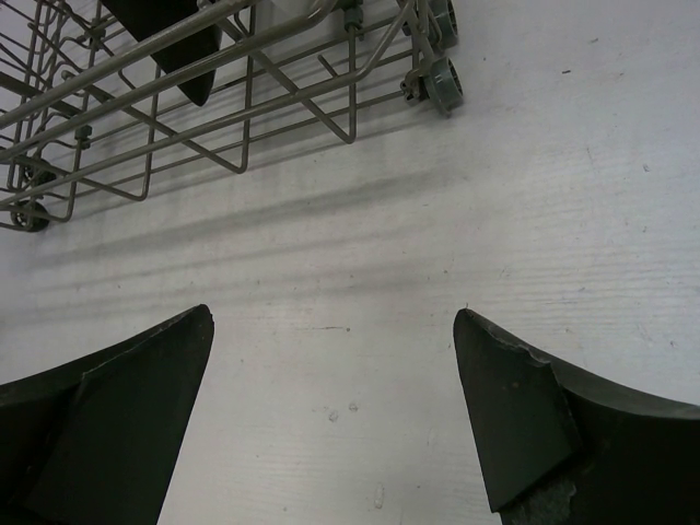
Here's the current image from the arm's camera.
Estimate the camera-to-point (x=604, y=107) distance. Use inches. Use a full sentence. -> From the viewpoint of this photo, point (x=604, y=107) is 9.1 in away.
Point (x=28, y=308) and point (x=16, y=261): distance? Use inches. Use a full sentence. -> As the crow flies, point (x=28, y=308) to point (x=16, y=261) is 2.8 in.
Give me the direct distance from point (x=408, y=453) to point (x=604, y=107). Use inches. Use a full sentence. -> The direct distance between point (x=408, y=453) and point (x=604, y=107) works out to 8.7 in.
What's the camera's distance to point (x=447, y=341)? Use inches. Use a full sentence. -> The estimated depth of point (x=447, y=341) from the camera is 9.7 in.
